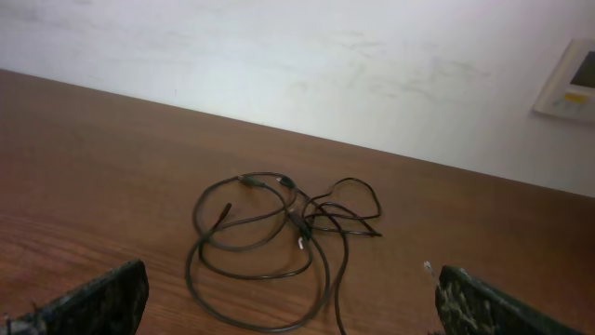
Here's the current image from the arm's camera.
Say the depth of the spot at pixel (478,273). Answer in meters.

0.357 meters

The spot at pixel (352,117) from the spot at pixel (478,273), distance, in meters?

0.347 meters

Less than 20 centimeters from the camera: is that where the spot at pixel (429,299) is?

no

